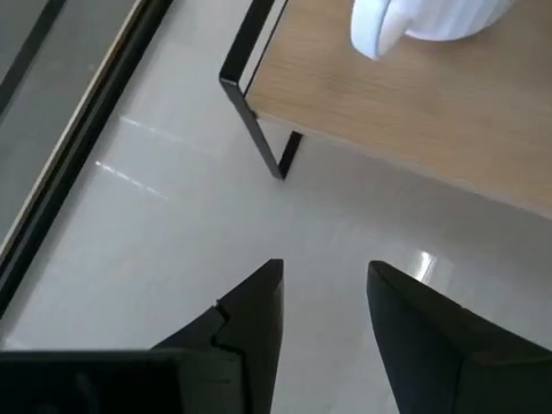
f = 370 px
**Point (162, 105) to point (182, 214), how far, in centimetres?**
Looks like 13.1cm.

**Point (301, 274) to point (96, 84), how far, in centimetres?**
Looks like 29.8cm.

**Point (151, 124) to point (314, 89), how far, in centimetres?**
Looks like 26.1cm.

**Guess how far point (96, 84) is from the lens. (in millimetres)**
It's roughly 409mm from the lens.

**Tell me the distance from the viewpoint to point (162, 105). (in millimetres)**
422mm.

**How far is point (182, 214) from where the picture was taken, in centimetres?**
The depth is 38.4cm.

